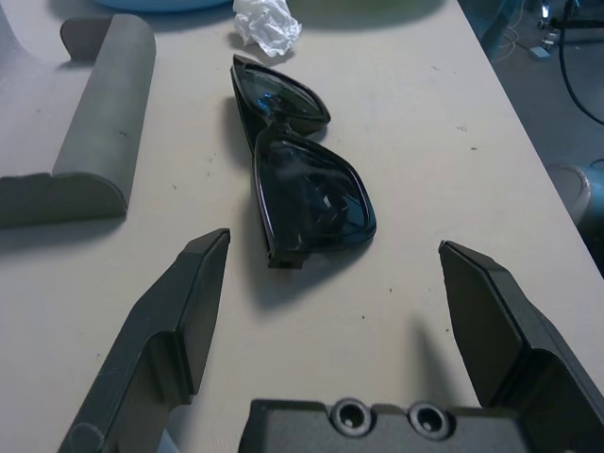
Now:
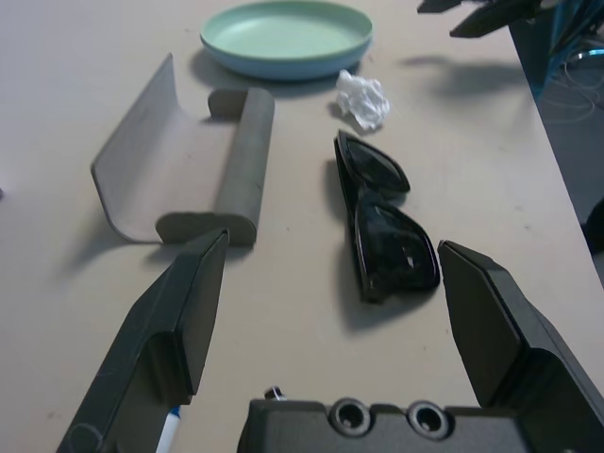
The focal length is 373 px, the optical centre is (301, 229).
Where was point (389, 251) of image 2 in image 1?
[305, 196]
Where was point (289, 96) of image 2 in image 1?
[175, 29]
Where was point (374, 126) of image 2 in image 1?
[283, 53]
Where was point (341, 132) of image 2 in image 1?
[237, 59]
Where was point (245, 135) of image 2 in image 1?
[104, 71]
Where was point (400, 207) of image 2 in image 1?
[319, 141]
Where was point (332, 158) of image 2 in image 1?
[231, 93]
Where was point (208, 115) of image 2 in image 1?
[67, 58]
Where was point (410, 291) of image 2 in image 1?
[337, 244]
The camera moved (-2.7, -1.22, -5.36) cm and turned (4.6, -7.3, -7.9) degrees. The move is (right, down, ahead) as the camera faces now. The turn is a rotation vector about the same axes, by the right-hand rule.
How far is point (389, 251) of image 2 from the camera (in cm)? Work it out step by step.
In image 1: (305, 196)
Lens distortion: small
Without the rotation = (305, 196) rotated by (-4.6, 7.3, 7.9) degrees = (355, 230)
Disparity in x = 355 − 389 = -34 px
Pixels from centre = 355 − 301 = 54 px
Depth = (focal length × move right − pixels from centre × move ahead) ÷ disparity = (373 × (-2.7) − 54 × (-5.36)) ÷ (-34) = (-1007.1 − (-289.44)) ÷ (-34) = -717.66 ÷ (-34) = 21.1 cm
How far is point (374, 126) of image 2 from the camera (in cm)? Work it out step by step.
In image 1: (283, 53)
Lens distortion: small
Without the rotation = (283, 53) rotated by (-4.6, 7.3, 7.9) degrees = (352, 90)
Disparity in y = 90 − 126 = -36 px
Pixels from centre = 90 − 229 = -139 px
Depth = (focal length × move down − pixels from centre × move ahead) ÷ disparity = (373 × (-1.22) − (-139) × (-5.36)) ÷ (-36) = (-455.06 − 745.04) ÷ (-36) = -1200.1 ÷ (-36) = 33.3 cm
